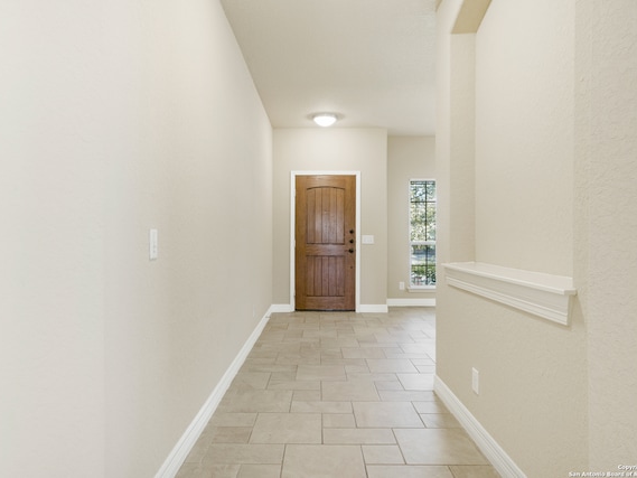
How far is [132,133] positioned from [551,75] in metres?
1.70

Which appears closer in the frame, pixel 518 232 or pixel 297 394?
pixel 518 232

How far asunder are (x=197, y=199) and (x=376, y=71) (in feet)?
8.33

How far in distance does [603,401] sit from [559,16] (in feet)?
4.81

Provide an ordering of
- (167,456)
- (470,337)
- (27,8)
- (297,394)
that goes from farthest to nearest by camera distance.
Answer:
1. (297,394)
2. (470,337)
3. (167,456)
4. (27,8)

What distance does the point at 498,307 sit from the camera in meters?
1.82

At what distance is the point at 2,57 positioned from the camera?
0.79 meters

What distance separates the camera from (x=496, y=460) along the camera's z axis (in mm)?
1821

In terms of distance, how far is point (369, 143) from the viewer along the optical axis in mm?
5688

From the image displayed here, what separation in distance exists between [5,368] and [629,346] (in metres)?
1.41

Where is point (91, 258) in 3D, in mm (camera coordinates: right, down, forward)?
(-672, 56, 1092)

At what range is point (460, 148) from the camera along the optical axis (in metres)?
2.42

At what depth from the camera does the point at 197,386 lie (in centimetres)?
211

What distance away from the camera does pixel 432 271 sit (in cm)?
639

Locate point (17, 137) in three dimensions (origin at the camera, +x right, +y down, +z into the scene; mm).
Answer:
(-682, -230, 832)

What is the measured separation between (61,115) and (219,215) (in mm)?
1695

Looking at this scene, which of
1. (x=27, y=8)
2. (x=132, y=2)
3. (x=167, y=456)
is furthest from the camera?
(x=167, y=456)

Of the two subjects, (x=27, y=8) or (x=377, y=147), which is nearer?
(x=27, y=8)

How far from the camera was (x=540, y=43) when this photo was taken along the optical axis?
1691 millimetres

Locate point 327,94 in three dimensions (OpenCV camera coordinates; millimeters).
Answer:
(99, -1665, 4353)

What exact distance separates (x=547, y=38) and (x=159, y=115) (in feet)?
5.54

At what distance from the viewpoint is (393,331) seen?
4531 millimetres

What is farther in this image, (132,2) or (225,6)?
(225,6)
